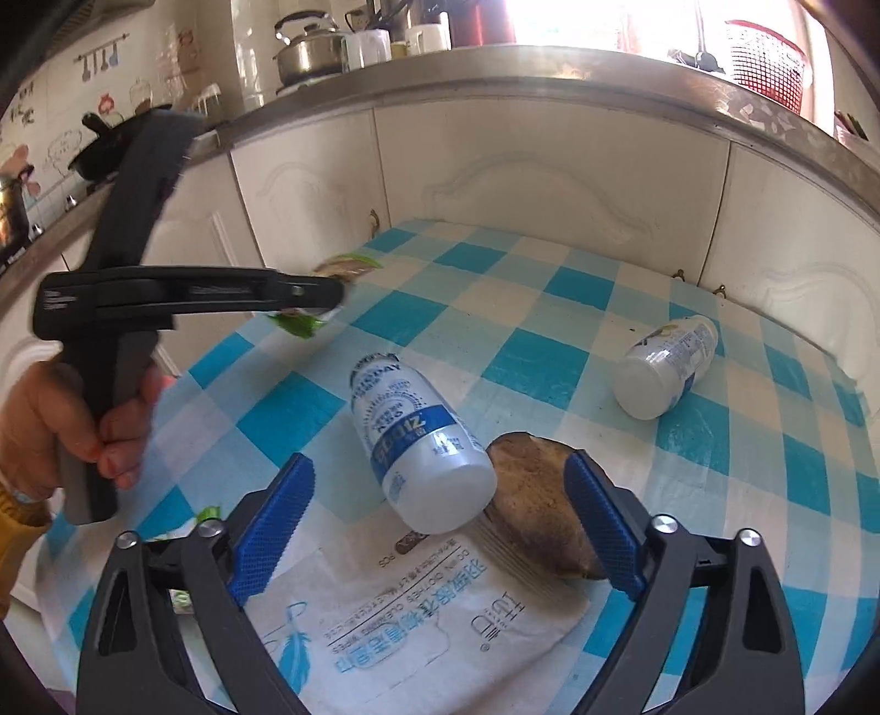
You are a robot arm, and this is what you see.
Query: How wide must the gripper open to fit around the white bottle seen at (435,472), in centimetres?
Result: roughly 3.7 centimetres
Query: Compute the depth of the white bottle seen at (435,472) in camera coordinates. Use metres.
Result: It's 0.104 metres away.
